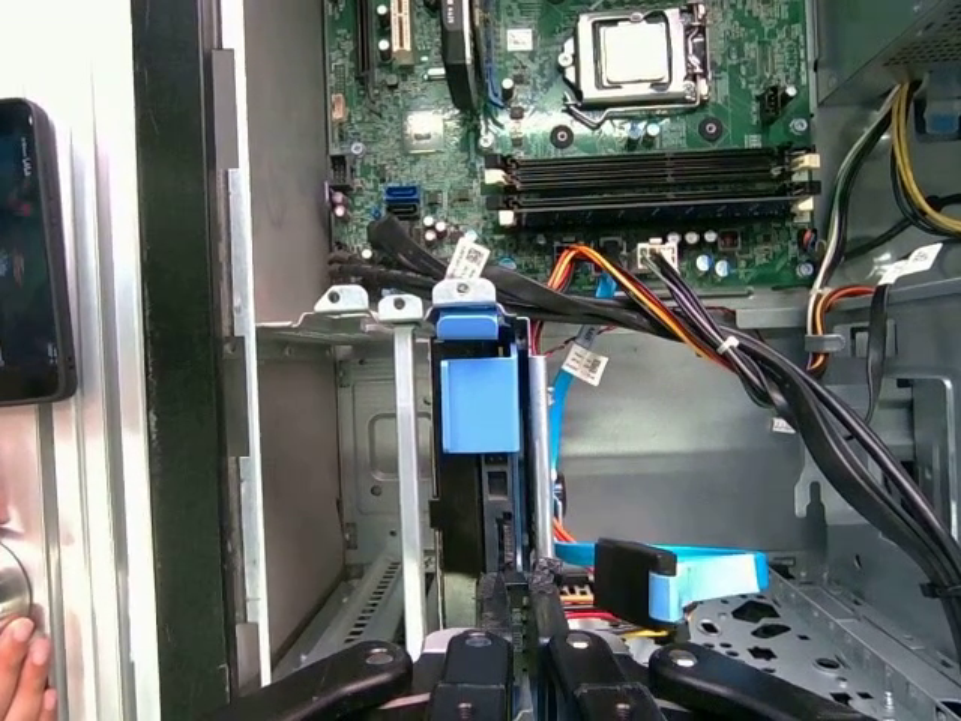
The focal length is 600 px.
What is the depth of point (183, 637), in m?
0.15
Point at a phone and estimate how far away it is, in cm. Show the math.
Location: (30, 248)
Edge pixels: (38, 107), (38, 401)
Apparent span = 401 - 107 = 294 px
True span ~ 16.2 cm
Distance = focal length * true span / apparent span = 600 * 16.2 / 294 = 33.1 cm
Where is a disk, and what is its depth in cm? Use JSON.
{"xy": [481, 395], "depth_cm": 16.4}
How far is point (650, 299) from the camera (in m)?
0.25
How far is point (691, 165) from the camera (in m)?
0.29
